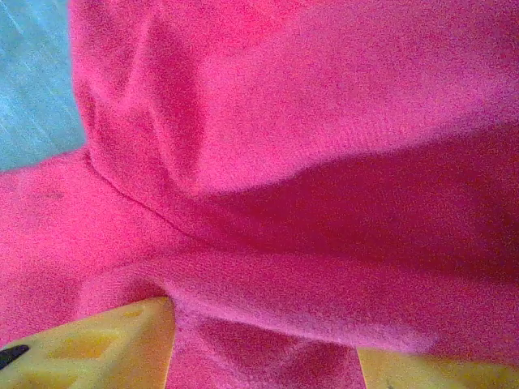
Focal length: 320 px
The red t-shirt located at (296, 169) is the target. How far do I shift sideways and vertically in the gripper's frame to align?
Right by 0.4 in / up by 1.5 in
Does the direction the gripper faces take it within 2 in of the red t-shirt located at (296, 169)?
Yes
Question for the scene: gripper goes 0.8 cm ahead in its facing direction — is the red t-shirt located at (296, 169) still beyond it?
Yes
